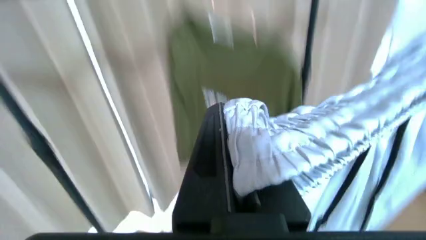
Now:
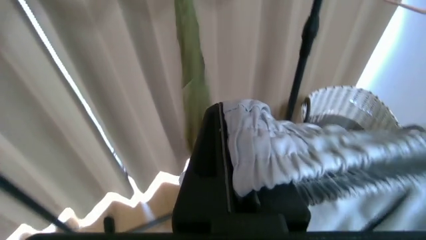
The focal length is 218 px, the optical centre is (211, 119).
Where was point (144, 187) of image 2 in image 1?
[165, 207]
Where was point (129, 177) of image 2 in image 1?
[153, 199]
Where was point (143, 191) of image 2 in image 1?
[163, 210]
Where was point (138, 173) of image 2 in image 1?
[161, 193]
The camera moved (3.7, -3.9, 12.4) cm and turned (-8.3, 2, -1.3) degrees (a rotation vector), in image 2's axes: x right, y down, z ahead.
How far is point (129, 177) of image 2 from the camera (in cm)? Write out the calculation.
Same point in image 1: (153, 199)
Lens distortion: small
Without the rotation = (153, 199) rotated by (8.3, -2, 1.3) degrees = (146, 164)
Parallax in x = 146 − 129 = 17 px
Pixels from centre = 146 − 211 = -65 px
Depth = (focal length × move right − pixels from centre × move ahead) ÷ parallax = (218 × 3.7 − (-65) × 12.4) ÷ 17 = (806.6 − (-806)) ÷ 17 = 1612.6 ÷ 17 = 94.9 cm
